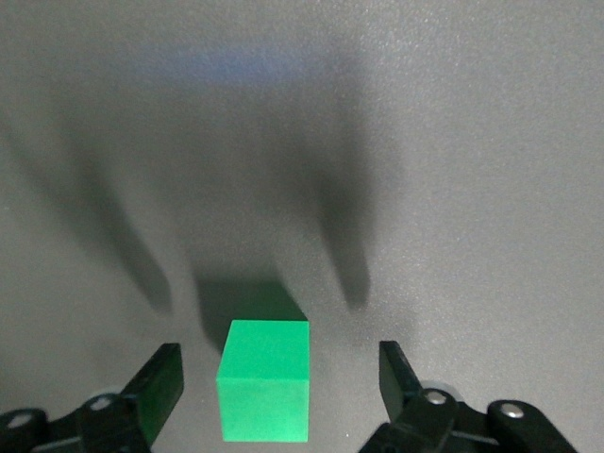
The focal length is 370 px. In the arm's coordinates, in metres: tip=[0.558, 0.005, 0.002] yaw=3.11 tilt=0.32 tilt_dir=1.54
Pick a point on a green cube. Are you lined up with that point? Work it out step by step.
Green cube: pixel (262, 379)
Going straight down, the gripper lands at: (281, 368)
Gap right in the picture: about -0.005 m
Gap up in the picture: about 0.017 m, ignoring height (the point only appears below the landing spot because of the viewpoint)
Picture right, in the arm's axes = (cos(yaw), sin(yaw)) = (cos(3.11), sin(3.11)) = (-1.000, 0.032)
Picture up, in the arm's axes = (-sin(yaw), cos(yaw)) = (-0.032, -1.000)
Move = gap right * picture right + gap up * picture up = -0.005 * (-1.000, 0.032) + 0.017 * (-0.032, -1.000) = (0.004, -0.017) m
Target = tip + move = (0.558, 0.005) + (0.004, -0.017) = (0.562, -0.012) m
Length of the move = sqrt(0.004^2 + (-0.017)^2) = 0.017 m
Lined up (within 0.02 m)? 0.017 < 0.02, so yes
